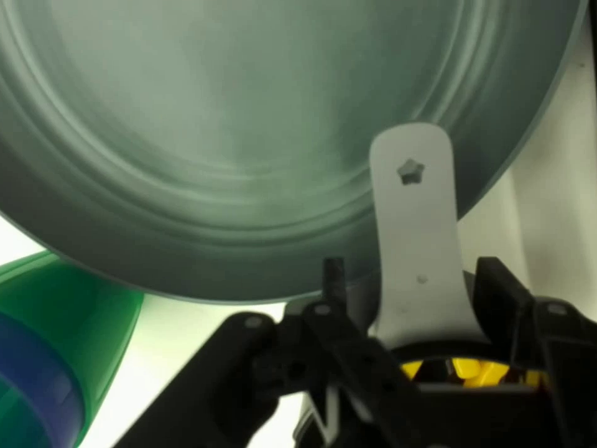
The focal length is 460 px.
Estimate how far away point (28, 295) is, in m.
0.165
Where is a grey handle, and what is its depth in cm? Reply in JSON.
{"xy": [418, 231], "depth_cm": 14.3}
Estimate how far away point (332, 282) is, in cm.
14.2
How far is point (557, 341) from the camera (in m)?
0.101
